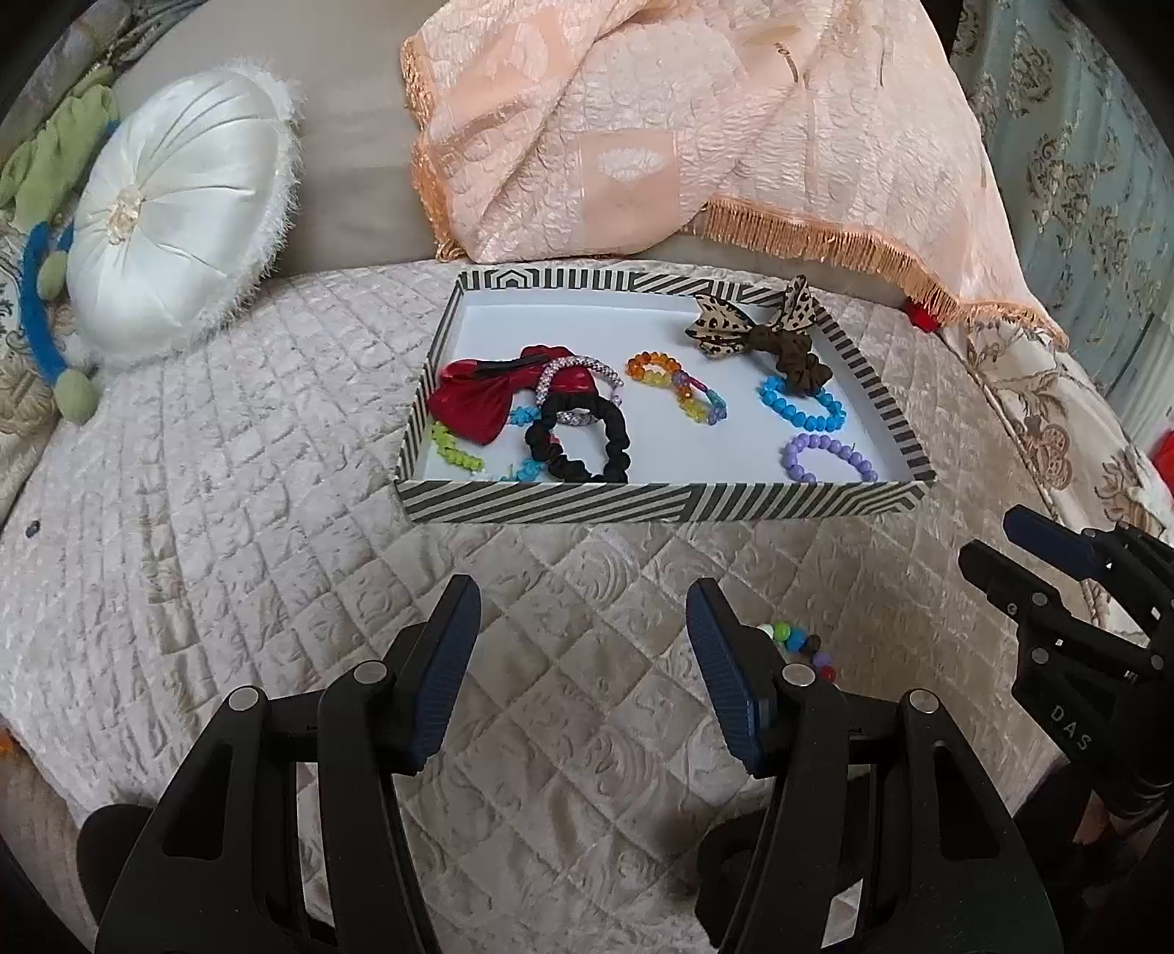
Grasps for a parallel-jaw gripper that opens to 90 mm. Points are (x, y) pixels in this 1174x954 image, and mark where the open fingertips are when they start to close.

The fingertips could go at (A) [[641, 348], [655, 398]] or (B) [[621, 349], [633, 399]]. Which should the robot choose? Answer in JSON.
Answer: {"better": "A", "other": "blocked"}

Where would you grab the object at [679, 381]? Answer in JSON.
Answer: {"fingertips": [[660, 401], [699, 375]]}

